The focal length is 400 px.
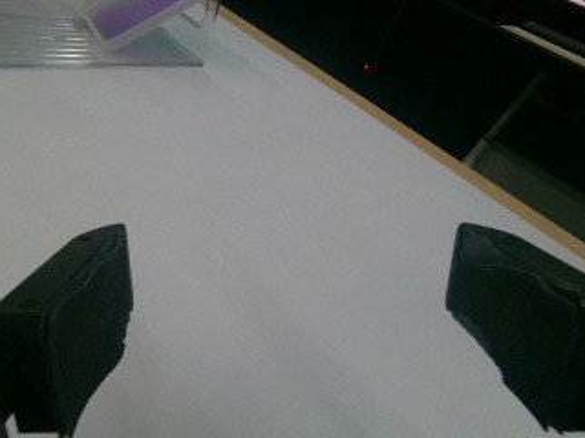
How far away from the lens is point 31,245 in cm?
17.0

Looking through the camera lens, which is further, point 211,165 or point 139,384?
point 211,165

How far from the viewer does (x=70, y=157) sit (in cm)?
22.2

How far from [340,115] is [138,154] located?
243 millimetres

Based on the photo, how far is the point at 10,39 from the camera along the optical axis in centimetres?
28.8

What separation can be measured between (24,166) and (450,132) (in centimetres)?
169.5

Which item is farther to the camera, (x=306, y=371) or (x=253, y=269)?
(x=253, y=269)

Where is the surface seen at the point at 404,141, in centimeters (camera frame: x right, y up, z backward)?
(11.8, 8.3, -43.6)

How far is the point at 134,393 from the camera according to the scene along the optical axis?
144 mm

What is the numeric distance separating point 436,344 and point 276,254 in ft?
0.328

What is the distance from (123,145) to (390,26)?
1.757 metres

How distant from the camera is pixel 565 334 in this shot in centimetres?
6.9

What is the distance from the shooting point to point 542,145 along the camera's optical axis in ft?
5.154

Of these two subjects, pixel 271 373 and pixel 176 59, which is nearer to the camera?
pixel 271 373

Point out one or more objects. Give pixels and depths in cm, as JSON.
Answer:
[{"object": "tray", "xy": [4, 41], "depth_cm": 28.4}]

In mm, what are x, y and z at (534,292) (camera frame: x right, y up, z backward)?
(43, -13, -76)

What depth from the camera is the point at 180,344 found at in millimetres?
166

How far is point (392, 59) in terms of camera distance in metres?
1.781
